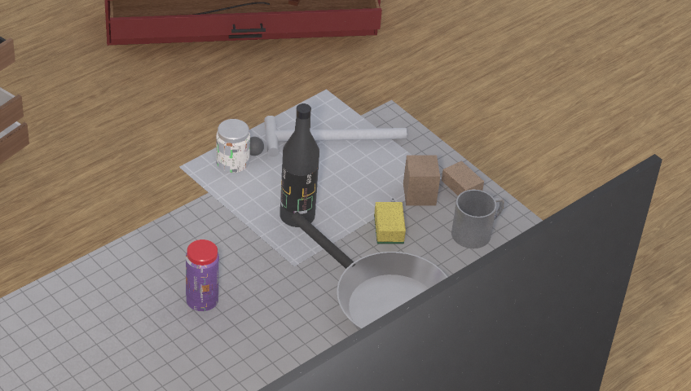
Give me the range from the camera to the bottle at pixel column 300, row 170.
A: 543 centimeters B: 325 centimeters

B

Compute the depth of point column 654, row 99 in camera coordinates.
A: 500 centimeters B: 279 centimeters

A

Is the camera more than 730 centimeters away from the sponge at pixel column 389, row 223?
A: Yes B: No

B

